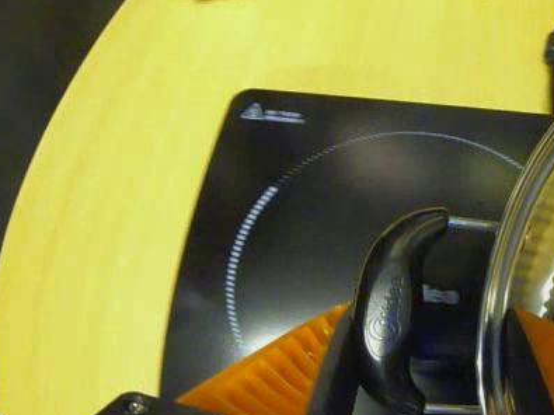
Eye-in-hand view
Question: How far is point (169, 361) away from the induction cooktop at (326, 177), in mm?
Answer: 159

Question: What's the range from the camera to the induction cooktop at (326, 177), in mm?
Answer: 261

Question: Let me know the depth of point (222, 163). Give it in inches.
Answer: 11

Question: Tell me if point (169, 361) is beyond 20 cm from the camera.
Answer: Yes.

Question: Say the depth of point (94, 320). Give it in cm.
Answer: 32

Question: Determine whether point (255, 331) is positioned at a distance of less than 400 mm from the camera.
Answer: Yes.

